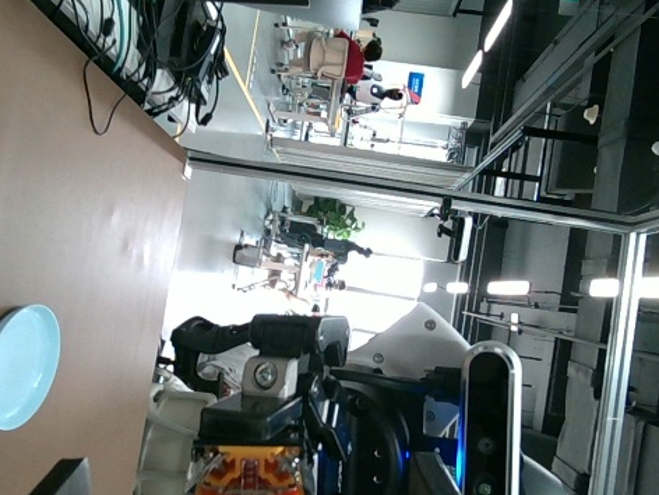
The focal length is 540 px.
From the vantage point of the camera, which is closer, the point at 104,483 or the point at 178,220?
the point at 104,483

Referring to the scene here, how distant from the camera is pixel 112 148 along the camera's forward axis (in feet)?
3.249

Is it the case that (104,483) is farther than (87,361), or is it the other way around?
(104,483)

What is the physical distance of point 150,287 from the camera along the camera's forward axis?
4.274 feet

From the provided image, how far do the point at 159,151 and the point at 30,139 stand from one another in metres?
0.517

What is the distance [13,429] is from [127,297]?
42.3 cm

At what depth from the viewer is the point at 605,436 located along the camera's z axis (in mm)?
1359

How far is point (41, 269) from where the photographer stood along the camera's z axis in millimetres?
802

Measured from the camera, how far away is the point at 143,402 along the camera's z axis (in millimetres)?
1360

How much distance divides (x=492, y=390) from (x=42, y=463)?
888 mm

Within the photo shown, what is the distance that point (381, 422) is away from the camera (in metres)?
0.281

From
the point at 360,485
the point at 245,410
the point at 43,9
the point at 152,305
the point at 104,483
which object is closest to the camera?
the point at 245,410

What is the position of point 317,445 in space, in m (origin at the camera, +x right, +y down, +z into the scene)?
(-0.006, 0.093, 0.252)

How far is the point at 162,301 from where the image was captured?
4.608 ft

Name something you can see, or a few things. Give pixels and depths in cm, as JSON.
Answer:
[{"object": "switch", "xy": [257, 494], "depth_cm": 20.4}]

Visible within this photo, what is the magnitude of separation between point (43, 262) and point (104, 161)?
9.43 inches

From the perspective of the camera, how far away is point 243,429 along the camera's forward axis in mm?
209

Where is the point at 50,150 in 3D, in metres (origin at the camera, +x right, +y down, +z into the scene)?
(-0.420, -0.146, 0.786)
